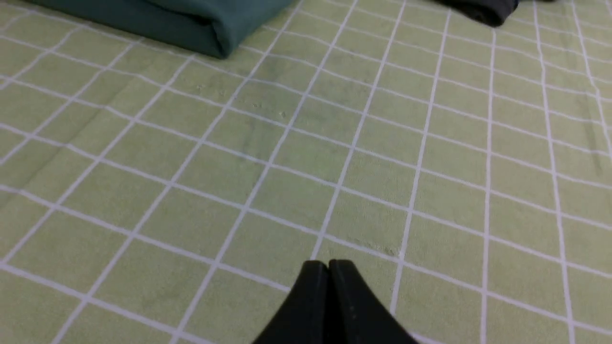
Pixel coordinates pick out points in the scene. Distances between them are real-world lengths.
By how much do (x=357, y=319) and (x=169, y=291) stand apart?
0.170 meters

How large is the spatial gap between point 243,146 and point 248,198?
0.045 metres

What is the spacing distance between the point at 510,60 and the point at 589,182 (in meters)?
0.158

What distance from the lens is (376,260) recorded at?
0.258m

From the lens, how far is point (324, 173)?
0.972ft

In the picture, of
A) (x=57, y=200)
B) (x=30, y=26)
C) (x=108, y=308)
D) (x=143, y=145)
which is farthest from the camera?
(x=30, y=26)

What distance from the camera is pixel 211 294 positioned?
0.230 meters

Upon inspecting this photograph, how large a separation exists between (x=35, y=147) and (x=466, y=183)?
28.7 centimetres

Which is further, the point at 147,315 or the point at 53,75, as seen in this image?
the point at 53,75

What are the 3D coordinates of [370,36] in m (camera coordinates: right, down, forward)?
(0.053, -0.140, 0.422)

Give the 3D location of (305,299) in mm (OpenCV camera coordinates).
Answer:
(-2, 25, 92)

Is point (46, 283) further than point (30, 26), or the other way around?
point (30, 26)

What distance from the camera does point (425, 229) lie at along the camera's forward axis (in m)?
0.278

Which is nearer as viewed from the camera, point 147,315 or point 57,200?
point 147,315

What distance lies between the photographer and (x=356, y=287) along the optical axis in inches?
3.80

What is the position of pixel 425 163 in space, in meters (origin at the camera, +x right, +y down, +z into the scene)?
(0.081, -0.012, 0.319)

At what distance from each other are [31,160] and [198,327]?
15.2 cm

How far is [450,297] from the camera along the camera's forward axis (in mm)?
249

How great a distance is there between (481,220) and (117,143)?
246 mm

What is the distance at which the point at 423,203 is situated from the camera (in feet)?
0.960

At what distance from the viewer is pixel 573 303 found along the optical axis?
0.850 feet

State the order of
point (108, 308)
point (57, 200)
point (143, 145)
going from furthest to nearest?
point (143, 145) → point (57, 200) → point (108, 308)

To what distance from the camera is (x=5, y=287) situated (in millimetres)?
216
